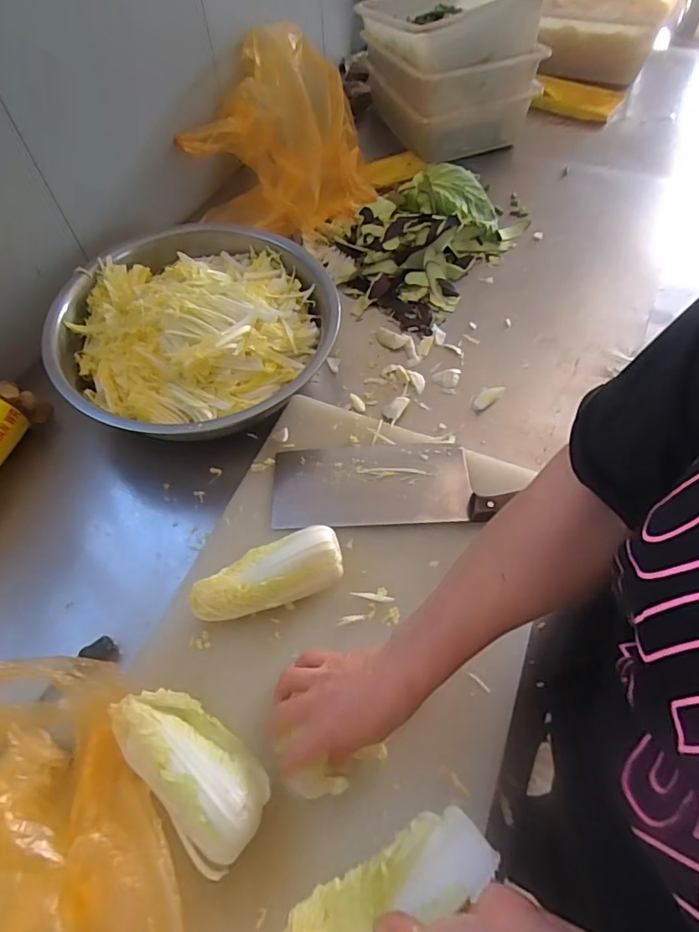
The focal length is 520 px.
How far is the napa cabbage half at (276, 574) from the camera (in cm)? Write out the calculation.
Opposite edges: (191, 604), (341, 551)
Physical span ≈ 16.5 cm
Apparent span = sqrt((341 - 191)^2 + (604 - 551)^2) = 159 px
Distance from the camera = focal length * physical span / apparent span = 520 * 16.5 / 159 = 54.0 cm
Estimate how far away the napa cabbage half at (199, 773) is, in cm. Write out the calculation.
Opposite edges: (129, 694), (237, 858)
Physical span ≈ 16.6 cm
Apparent span = sqrt((237 - 129)^2 + (858 - 694)^2) = 196 px
Distance from the camera = focal length * physical span / apparent span = 520 * 16.6 / 196 = 44.0 cm
